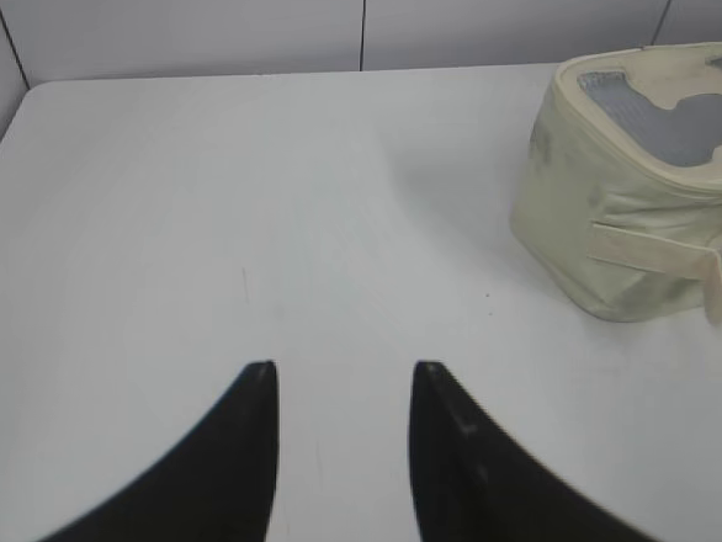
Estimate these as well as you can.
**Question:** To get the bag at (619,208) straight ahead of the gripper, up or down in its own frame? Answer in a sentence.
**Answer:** In the gripper frame, pointing straight at the bag at (619,208) requires the gripper to move down.

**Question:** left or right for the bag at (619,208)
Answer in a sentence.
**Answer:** To center on the bag at (619,208), the arm must translate right.

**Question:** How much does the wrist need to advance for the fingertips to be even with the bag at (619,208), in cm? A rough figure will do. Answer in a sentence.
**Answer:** To be level with the bag at (619,208), the gripper must still advance 26 centimeters.

